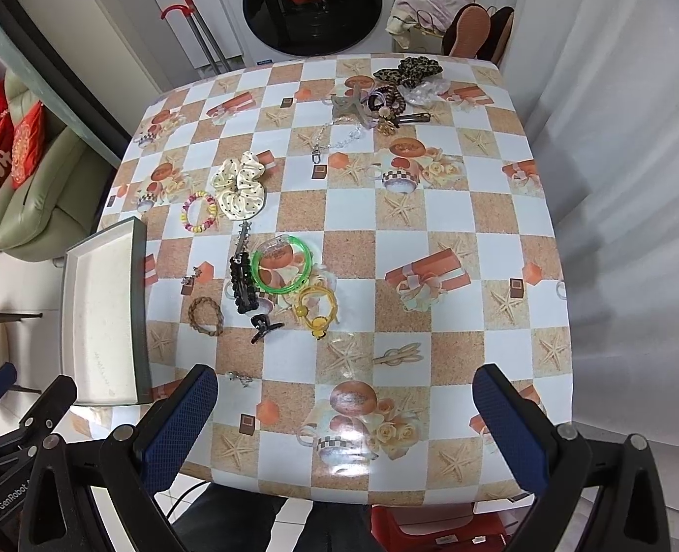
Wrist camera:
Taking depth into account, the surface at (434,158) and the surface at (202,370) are 42.0 cm apart.
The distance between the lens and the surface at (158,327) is 38.7 cm.
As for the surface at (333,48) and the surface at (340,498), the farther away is the surface at (333,48).
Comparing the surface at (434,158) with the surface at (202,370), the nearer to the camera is the surface at (202,370).
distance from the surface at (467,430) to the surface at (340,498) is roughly 17.1 cm
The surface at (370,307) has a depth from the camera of 36.1 cm.
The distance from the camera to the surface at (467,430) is 30.0 cm.
